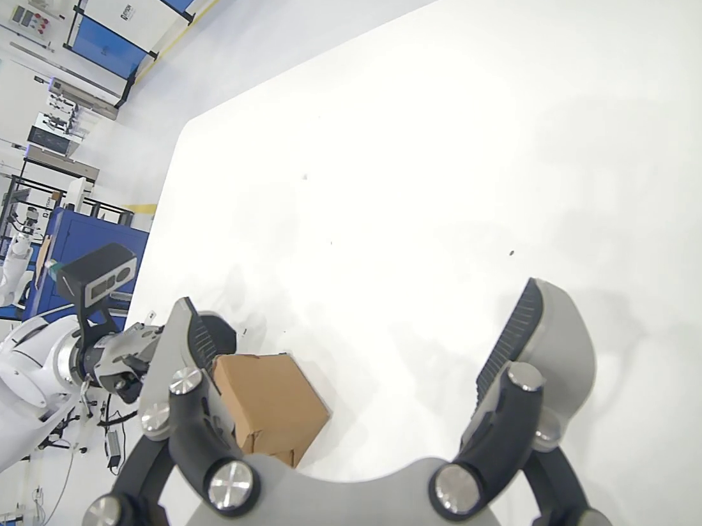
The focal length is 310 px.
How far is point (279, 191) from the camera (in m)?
0.400
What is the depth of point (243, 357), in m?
0.281
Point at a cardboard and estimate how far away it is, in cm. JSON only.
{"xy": [278, 414], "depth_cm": 24.6}
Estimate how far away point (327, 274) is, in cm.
31.4
